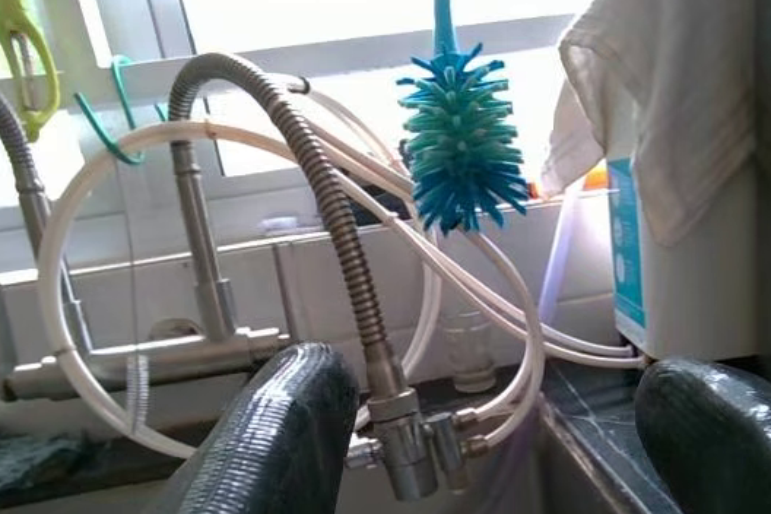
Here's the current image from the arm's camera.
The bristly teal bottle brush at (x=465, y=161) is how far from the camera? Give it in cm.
27.5 cm
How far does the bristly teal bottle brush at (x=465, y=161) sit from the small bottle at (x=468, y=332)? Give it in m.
0.163 m
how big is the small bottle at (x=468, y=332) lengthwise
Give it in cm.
6.1 cm
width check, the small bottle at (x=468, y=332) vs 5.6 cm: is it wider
no
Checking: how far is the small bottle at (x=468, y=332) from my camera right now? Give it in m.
0.417 m
